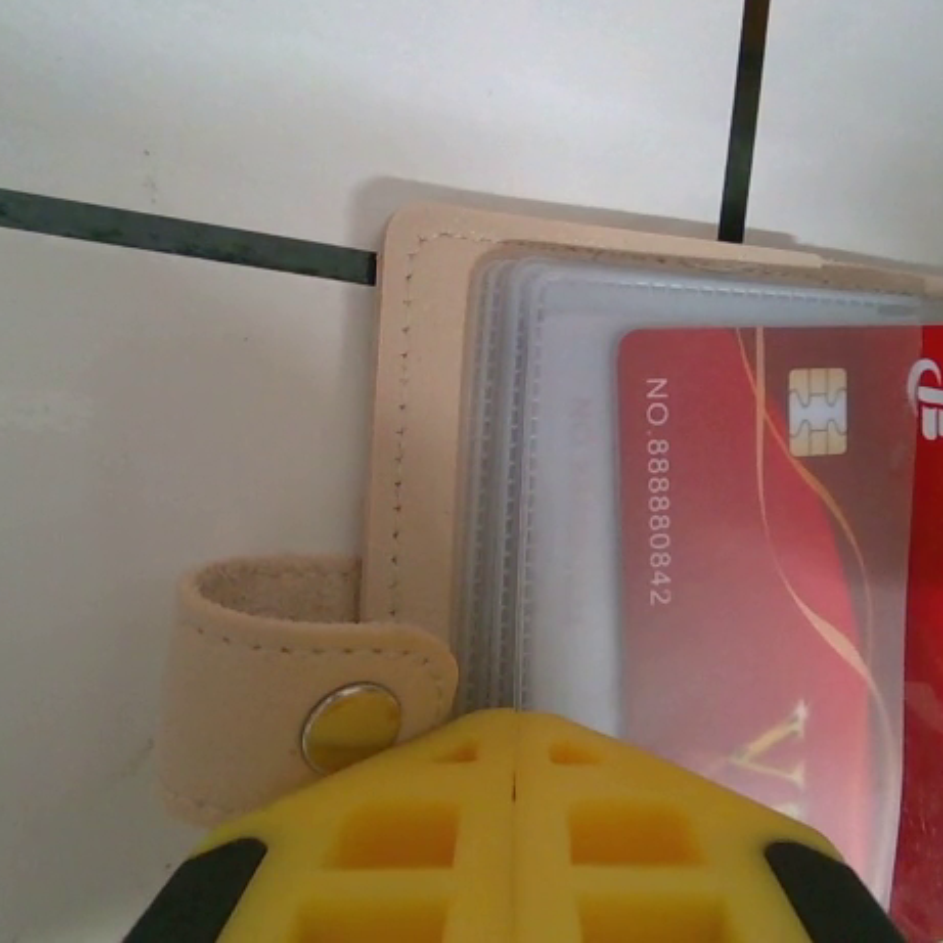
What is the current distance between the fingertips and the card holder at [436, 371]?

About 46 mm.

